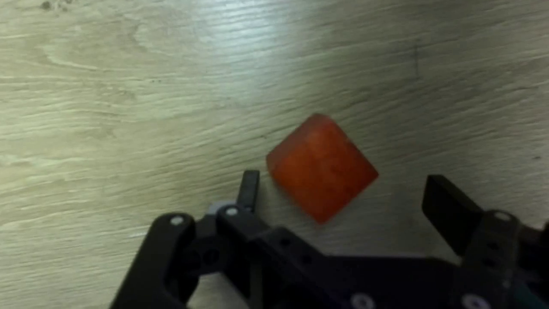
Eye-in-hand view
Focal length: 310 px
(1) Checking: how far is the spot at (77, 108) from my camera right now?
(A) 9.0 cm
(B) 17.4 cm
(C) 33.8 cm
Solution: (B)
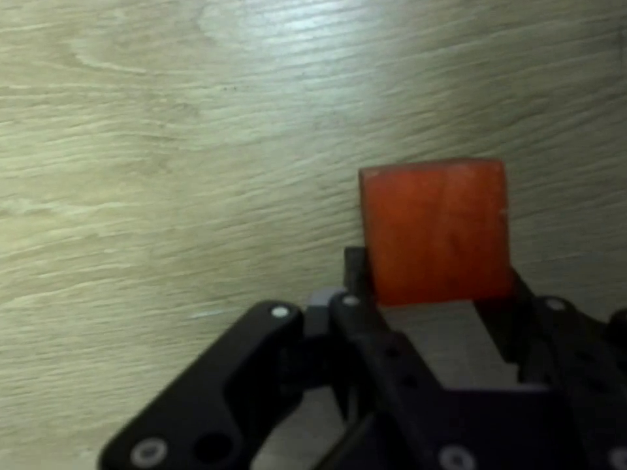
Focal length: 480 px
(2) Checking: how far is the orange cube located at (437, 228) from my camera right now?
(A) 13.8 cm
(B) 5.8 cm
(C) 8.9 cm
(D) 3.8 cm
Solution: (A)
